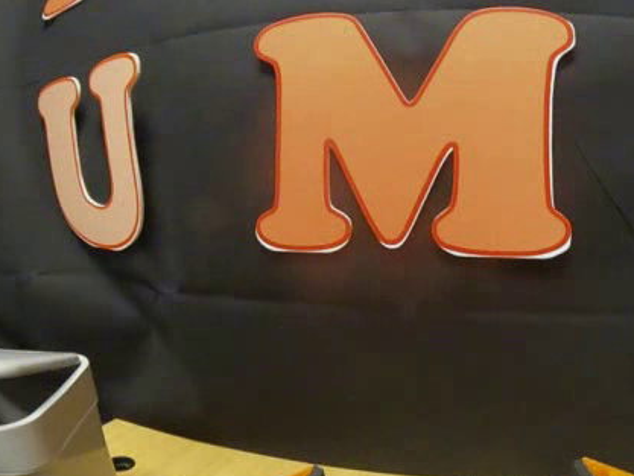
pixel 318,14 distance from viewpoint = 57 centimeters.
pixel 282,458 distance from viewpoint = 72 centimeters.
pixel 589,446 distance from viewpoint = 53 centimeters.
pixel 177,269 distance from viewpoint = 70 centimeters.
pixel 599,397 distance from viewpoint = 51 centimeters.
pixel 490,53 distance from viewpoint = 50 centimeters.
